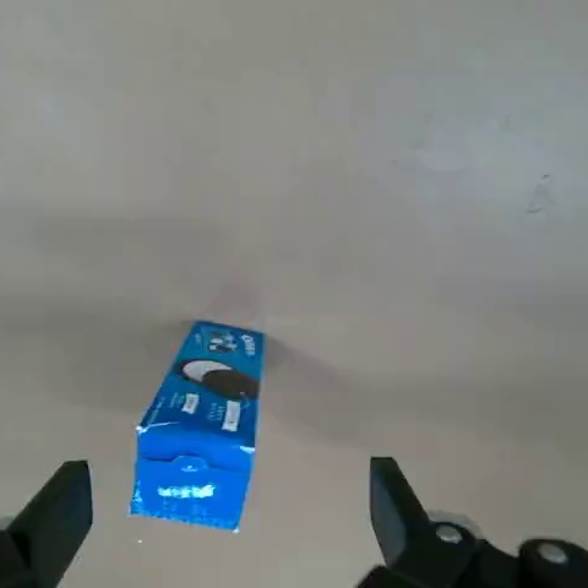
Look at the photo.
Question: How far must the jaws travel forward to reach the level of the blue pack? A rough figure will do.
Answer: 9 centimetres

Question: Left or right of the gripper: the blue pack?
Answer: Left

